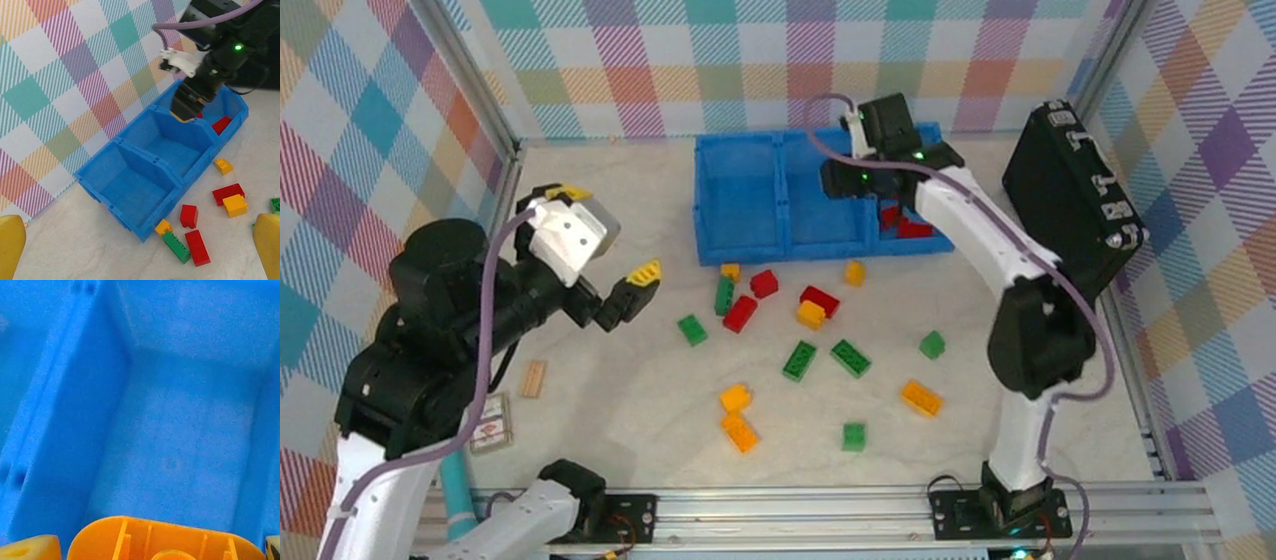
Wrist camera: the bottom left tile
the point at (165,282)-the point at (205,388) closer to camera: point at (165,282)
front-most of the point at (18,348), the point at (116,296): point at (116,296)
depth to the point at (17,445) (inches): 7.7
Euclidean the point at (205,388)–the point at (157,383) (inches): 1.8
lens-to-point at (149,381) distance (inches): 12.5
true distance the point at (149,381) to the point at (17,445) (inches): 6.1
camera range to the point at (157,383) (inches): 12.4
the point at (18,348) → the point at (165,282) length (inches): 7.4
